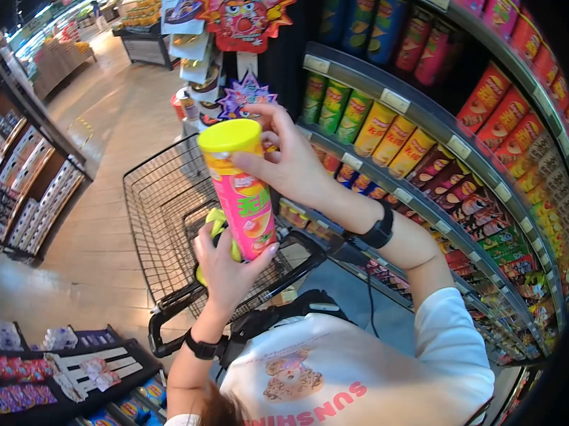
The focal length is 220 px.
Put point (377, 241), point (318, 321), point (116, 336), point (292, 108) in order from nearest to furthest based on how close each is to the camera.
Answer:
1. point (377, 241)
2. point (318, 321)
3. point (292, 108)
4. point (116, 336)

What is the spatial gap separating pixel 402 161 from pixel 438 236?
37.2 centimetres

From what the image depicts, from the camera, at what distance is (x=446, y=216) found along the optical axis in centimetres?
59.4

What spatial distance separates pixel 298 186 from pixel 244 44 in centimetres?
36.1

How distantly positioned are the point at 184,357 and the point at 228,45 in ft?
2.007

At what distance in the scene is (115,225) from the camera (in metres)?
1.561

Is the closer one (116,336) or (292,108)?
(292,108)

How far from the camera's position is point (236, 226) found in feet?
0.936

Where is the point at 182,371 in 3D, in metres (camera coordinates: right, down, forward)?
(-0.158, 0.273, 0.266)

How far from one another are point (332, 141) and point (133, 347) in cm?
164.7

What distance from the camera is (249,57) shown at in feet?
1.326

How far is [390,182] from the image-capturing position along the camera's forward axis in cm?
65.4

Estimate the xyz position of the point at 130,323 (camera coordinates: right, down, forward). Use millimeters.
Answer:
(-1167, 908, 1240)

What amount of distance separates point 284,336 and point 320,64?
1.967ft

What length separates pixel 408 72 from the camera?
429 millimetres

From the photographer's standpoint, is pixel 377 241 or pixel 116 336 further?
pixel 116 336

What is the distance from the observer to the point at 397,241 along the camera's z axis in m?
0.270

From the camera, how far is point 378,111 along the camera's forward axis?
493mm

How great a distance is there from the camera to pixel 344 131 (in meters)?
0.628

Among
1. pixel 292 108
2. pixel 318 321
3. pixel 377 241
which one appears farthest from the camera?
pixel 292 108

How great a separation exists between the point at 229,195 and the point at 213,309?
0.599 feet

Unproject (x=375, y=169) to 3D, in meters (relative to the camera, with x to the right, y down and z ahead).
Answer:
(0.301, -0.138, 0.661)
